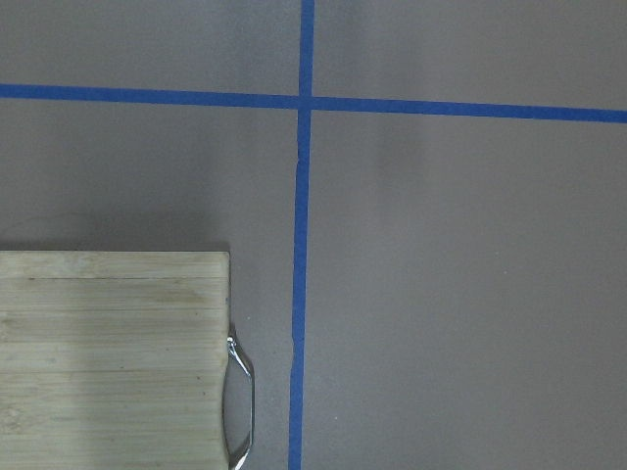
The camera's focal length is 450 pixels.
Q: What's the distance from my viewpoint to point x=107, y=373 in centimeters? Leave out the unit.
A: 33.3
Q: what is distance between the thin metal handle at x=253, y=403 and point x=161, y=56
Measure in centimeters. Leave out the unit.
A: 27.9
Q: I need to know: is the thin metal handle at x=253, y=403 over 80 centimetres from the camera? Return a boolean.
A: false
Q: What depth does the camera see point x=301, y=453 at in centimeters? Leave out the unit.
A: 36.1
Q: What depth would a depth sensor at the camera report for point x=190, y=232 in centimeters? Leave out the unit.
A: 35.1
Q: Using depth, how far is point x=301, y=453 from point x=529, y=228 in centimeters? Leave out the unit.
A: 26.0
